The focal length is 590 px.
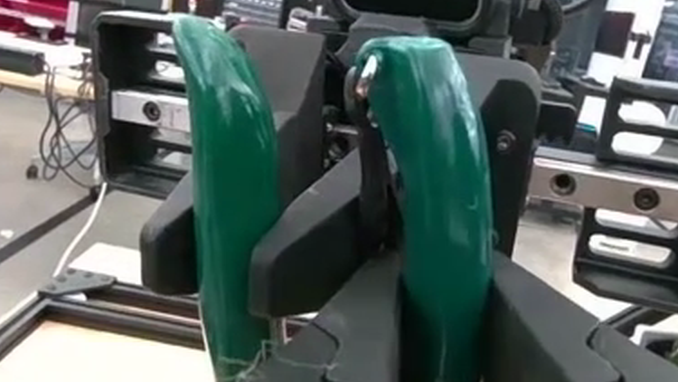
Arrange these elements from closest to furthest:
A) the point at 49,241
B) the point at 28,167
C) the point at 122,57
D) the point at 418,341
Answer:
the point at 418,341 < the point at 122,57 < the point at 49,241 < the point at 28,167

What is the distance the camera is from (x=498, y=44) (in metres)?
0.171

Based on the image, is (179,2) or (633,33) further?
(179,2)

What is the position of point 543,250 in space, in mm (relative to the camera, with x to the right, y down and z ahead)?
(1227, 358, 3430)

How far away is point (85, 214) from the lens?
2870 mm

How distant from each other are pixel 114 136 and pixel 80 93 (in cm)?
193.1

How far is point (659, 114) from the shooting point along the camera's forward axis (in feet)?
0.466

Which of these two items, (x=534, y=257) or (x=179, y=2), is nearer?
(x=534, y=257)

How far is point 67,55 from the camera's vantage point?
2255mm

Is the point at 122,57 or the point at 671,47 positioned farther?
the point at 671,47

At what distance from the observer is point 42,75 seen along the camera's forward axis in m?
1.962

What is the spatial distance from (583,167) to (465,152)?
74mm

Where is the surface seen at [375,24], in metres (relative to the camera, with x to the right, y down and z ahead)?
(0.011, -0.049, 0.171)

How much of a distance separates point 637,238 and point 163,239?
0.390ft

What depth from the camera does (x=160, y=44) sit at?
0.180 metres

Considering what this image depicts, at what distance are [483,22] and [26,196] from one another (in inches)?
126.30

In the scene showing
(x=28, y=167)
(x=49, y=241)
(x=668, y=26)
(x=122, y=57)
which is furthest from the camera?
(x=668, y=26)

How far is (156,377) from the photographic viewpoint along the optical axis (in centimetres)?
59.2

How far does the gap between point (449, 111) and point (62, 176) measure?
3.515 meters

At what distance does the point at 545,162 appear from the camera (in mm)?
148

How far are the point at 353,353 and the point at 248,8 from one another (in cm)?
489.4

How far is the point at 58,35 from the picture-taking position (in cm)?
311.8

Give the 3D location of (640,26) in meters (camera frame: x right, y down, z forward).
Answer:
(2.037, -1.111, 3.764)
